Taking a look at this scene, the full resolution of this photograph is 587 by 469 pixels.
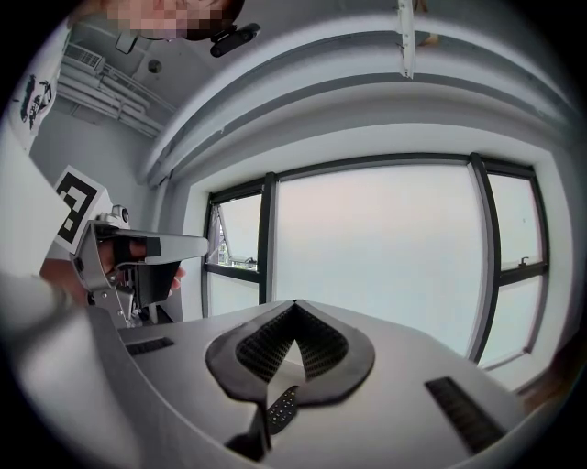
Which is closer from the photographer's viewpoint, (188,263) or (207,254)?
(188,263)

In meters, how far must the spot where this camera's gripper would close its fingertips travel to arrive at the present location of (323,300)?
0.922

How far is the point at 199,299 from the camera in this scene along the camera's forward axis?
1.322 metres

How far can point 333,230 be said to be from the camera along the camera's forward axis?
3.084ft

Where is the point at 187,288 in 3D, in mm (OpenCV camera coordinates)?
(-1161, 595, 1213)

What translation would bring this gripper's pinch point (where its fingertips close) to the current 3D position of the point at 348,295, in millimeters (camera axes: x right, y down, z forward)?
(362, 360, 729)

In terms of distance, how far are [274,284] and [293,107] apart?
1293 millimetres

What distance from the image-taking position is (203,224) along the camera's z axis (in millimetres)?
1445

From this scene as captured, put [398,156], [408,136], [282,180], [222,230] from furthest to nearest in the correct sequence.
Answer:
[222,230]
[282,180]
[398,156]
[408,136]

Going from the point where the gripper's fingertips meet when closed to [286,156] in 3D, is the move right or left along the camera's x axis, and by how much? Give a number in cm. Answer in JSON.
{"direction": "left", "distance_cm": 5.4}

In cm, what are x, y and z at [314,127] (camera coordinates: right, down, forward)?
(11.4, -63.7, 71.4)

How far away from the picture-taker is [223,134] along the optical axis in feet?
3.093

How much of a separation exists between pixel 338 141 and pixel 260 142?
54.9cm

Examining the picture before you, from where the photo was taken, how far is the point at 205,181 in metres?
1.228

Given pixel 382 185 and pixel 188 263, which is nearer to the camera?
pixel 382 185

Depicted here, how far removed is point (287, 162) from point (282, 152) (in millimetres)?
125

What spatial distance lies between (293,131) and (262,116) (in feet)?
0.904

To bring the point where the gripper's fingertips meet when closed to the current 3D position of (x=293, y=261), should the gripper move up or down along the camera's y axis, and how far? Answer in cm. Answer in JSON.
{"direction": "down", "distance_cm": 16.4}

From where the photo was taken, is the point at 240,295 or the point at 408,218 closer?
the point at 408,218

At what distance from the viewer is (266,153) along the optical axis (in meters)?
0.862

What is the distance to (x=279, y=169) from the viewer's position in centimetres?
107.8

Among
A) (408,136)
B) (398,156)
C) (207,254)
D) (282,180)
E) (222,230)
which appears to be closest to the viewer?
(408,136)

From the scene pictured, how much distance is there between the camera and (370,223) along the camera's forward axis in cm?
84.0

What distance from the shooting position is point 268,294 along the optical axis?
101.5cm

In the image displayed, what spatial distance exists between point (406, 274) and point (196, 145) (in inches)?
72.47

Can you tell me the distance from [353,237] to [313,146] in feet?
2.129

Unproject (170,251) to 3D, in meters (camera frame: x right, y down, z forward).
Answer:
(-0.121, 0.018, 0.107)
